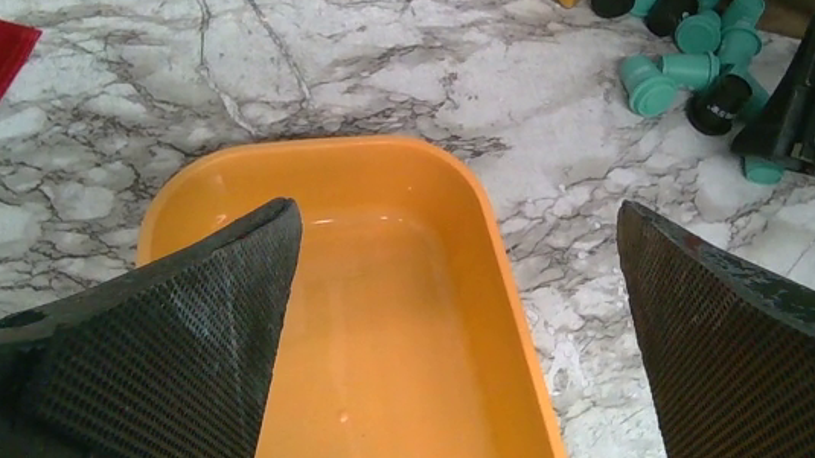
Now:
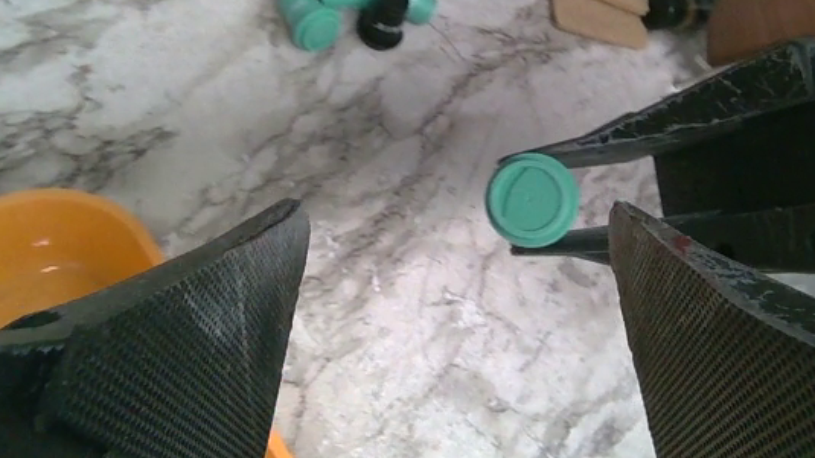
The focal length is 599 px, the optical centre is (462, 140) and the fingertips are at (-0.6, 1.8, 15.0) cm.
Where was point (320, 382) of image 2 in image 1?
[582, 423]
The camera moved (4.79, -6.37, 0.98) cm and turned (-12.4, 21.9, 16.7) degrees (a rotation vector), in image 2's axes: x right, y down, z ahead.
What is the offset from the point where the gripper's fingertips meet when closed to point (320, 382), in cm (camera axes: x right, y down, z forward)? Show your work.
Same point in image 1: (582, 423)
Lens distortion: small
Without the rotation = (582, 423) rotated by (12.4, -21.9, -16.7) degrees = (404, 264)
Disparity in y = 264 - 382 = -118 px
Pixels from centre = 264 - 140 = 124 px
Depth = (focal length · move down - pixels from centre · move ahead) / disparity = (599 · (-6.37) - 124 · 0.98) / (-118) = (-3815.63 - 121.52) / (-118) = -3937.15 / (-118) = 33.4 cm
Right of the camera = (x - centre x) · depth / focal length = (320 - 462) · 33.4 / 599 = -7.9 cm
Down from the camera = (y - centre y) · depth / focal length = (382 - 140) · 33.4 / 599 = 13.5 cm
Offset = (right, down, depth) - fingertips = (-7.9, 13.5, 33.4) - (-0.6, 1.8, 15.0) = (-7.3, 11.7, 18.4) cm
Is that point where the fingertips would close? no
